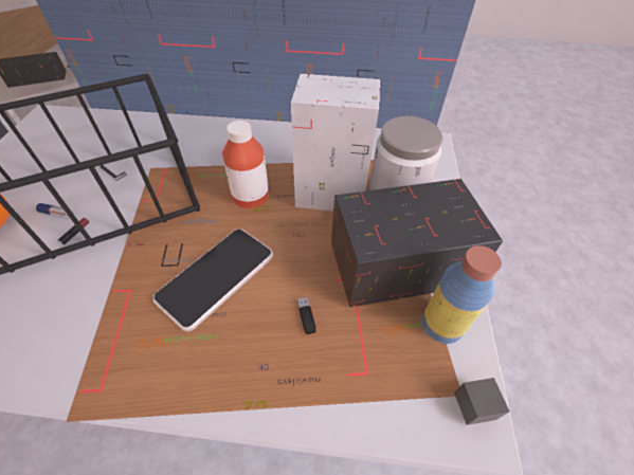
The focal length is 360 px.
Which is closest to the camera between the bottle at [245, 166] and the point at [134, 456]? Answer: the bottle at [245, 166]
depth of the battery at [52, 209] Answer: 50.8 cm
is the box at [404, 238] nearer to camera compared to the point at [104, 256] Answer: yes
Could you estimate how far the jar at [405, 152] is from the camera? Answer: 42.2 cm
I want to know how far the jar at [405, 152] is from the battery at [52, 209]. Answer: 48.8 cm
Give the depth of the point at [373, 192] relative to the camera. Answer: 42.7 cm
I'd like to know the distance between the point at [187, 13] and the box at [404, 238]. Answer: 61.7 cm
Tell me the distance between the camera and the point at [447, 247]. Answer: 37.7 cm
